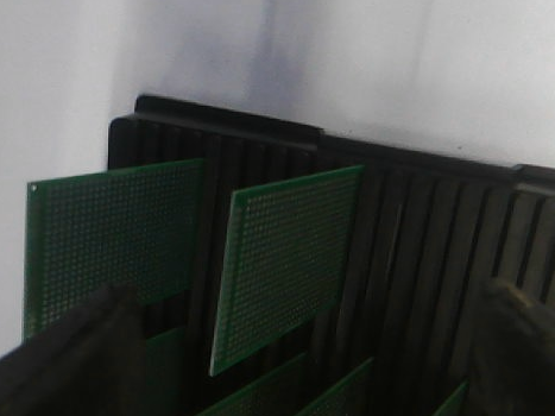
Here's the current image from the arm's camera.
Say how far the point at (113, 379) is from the point at (503, 113). (Unit: m) Format: JSON

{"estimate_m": 0.200}

Which is closest to the camera between the point at (46, 212) and the point at (503, 113)? Format: JSON

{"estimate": "point at (46, 212)"}

Distance of the point at (379, 407) from the lens? (Unit: m) Format: JSON

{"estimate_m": 0.240}

how far away is the point at (202, 156) from the point at (379, 407)
(Unit: m) Format: JSON

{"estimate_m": 0.125}

How much distance separates the camera from the point at (113, 379)? (Unit: m) Format: JSON

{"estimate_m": 0.104}

Kindly provide the distance between the point at (335, 81) and the point at (46, 212). (Unit: m) Format: JSON

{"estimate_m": 0.136}

What depth would a depth sensor at the camera report for the point at (145, 144)? (Unit: m) Format: JSON

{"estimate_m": 0.244}

